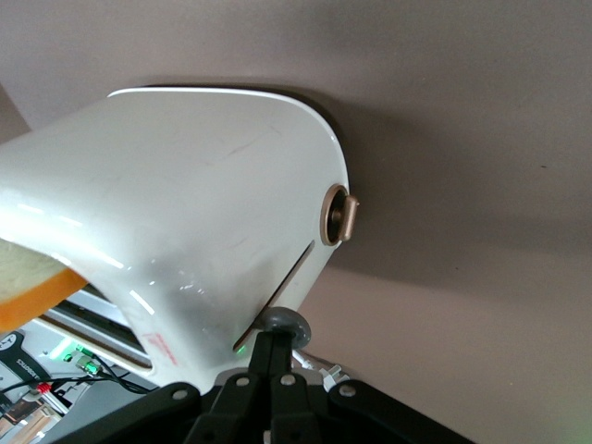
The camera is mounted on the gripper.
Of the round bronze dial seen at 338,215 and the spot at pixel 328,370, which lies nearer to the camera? The round bronze dial seen at 338,215.
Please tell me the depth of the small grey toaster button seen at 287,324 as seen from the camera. 15 centimeters.
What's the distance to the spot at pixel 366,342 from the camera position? 37 centimeters.
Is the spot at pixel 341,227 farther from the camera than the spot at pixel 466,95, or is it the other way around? The spot at pixel 341,227.
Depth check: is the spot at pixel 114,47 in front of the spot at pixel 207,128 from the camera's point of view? No.
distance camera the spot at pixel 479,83 19 centimeters.
